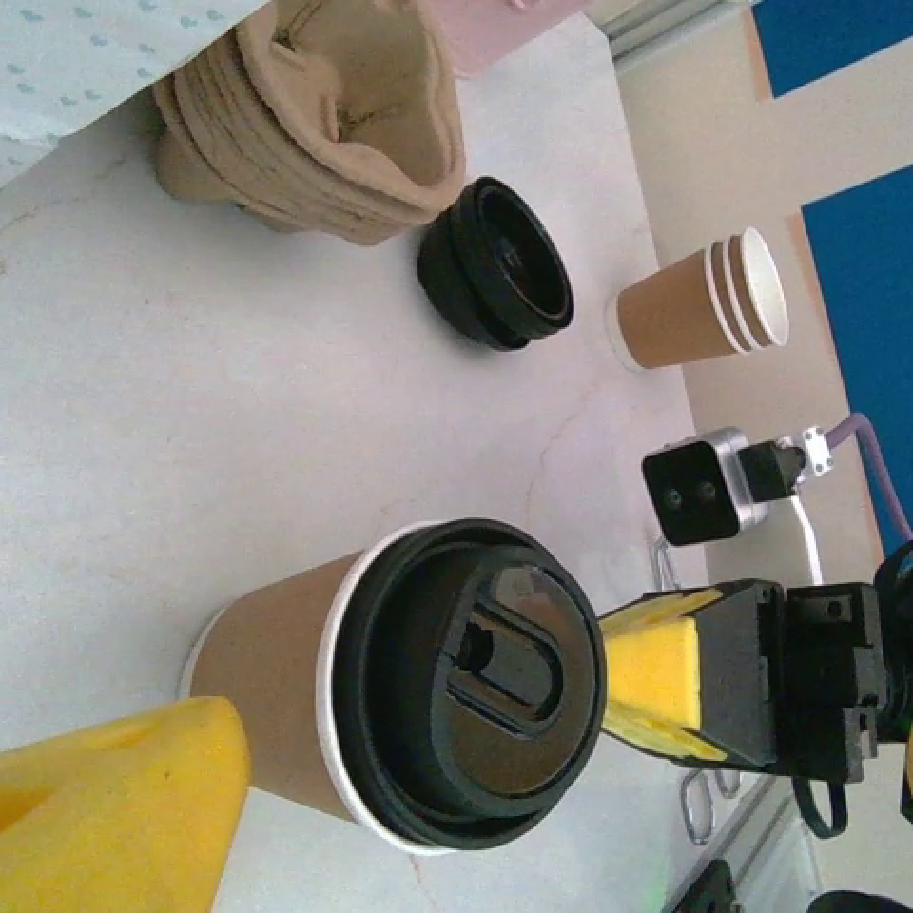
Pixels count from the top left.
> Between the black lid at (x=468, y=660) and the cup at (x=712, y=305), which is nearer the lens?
black lid
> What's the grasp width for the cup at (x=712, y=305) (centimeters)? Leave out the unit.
7.3
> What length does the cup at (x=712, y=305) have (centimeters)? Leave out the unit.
13.4
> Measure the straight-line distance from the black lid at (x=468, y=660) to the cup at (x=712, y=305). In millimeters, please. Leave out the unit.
390
